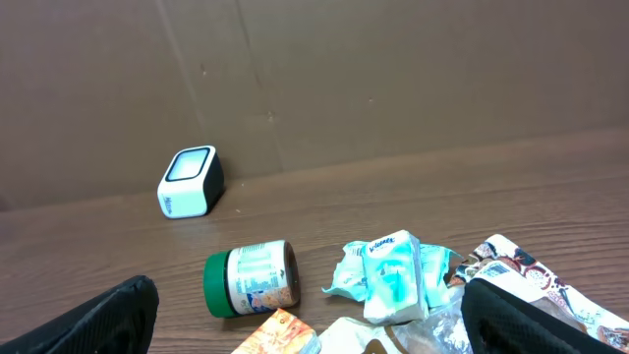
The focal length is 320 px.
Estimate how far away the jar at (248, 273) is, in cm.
30.5
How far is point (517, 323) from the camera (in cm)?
7.0
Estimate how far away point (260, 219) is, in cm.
50.6
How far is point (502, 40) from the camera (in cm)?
50.7
